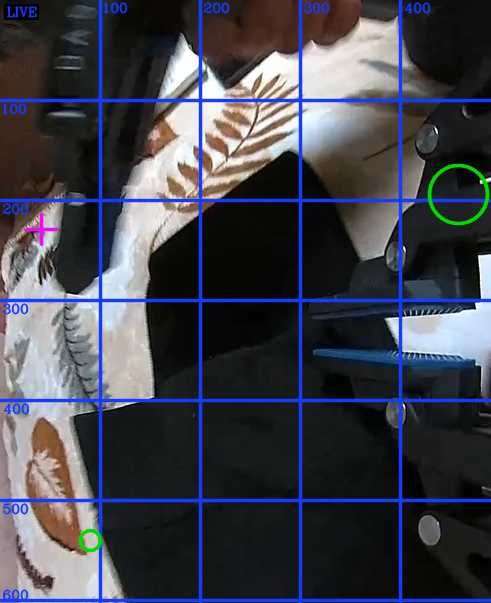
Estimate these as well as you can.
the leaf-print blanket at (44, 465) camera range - 33 cm
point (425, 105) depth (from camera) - 20 cm
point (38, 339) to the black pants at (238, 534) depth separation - 27 cm
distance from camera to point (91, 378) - 31 cm
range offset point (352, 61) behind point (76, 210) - 11 cm
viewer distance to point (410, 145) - 19 cm
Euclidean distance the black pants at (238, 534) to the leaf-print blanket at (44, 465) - 29 cm
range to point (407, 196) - 18 cm
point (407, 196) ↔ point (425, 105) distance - 7 cm
